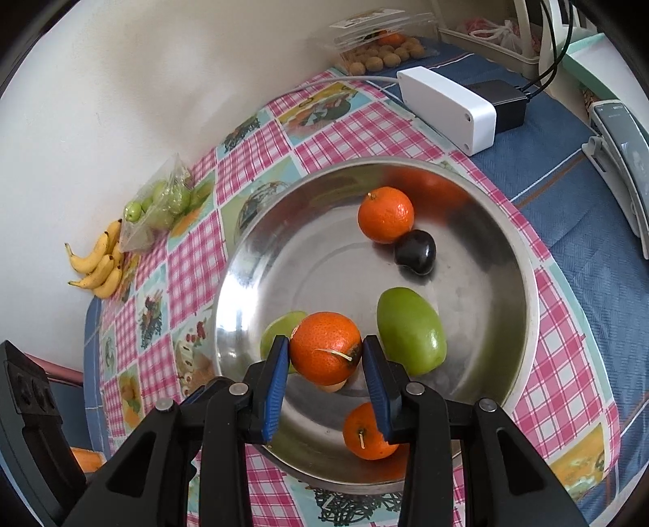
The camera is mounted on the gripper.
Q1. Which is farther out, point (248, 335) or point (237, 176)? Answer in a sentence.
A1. Checking point (248, 335) against point (237, 176), the farther from the camera turns out to be point (237, 176).

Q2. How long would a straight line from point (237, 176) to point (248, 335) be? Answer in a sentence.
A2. The distance separating point (237, 176) and point (248, 335) is roughly 220 mm.

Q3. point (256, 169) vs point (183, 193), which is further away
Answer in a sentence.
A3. Of point (256, 169) and point (183, 193), the one farther from the camera is point (183, 193).

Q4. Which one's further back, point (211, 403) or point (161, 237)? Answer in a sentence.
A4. Seen from the camera, of point (211, 403) and point (161, 237) the further one is point (161, 237).

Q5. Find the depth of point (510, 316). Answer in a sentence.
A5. Seen from the camera, point (510, 316) lies at a depth of 114 mm.

